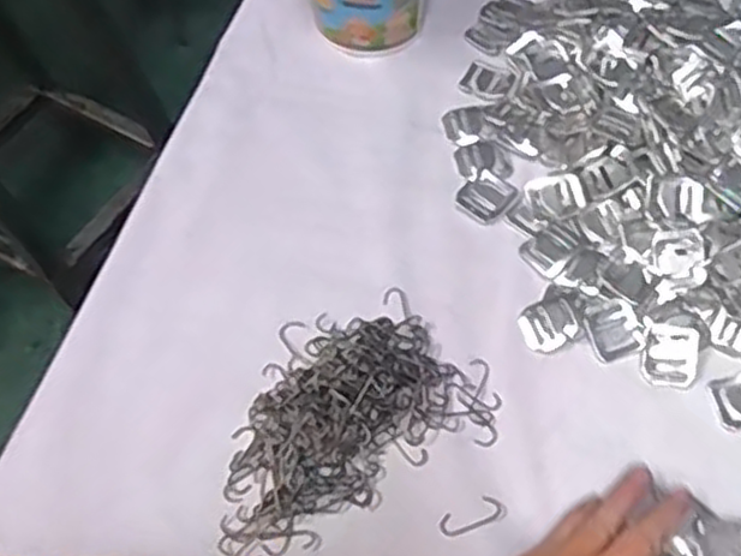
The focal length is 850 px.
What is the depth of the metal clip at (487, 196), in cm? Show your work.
Endpoints: (465, 181), (507, 211)
Real size ≈ 3.4 cm
Apparent size = √((507 - 465)² + (211 - 181)²) = 52 px
Depth = focal length · real size / apparent size = 850 · 3.4 / 52 = 55.6 cm
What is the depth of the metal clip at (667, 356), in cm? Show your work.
Endpoints: (671, 324), (671, 388)
Real size ≈ 3.7 cm
Apparent size = 388 - 324 = 64 px
Depth = focal length · real size / apparent size = 850 · 3.7 / 64 = 49.1 cm
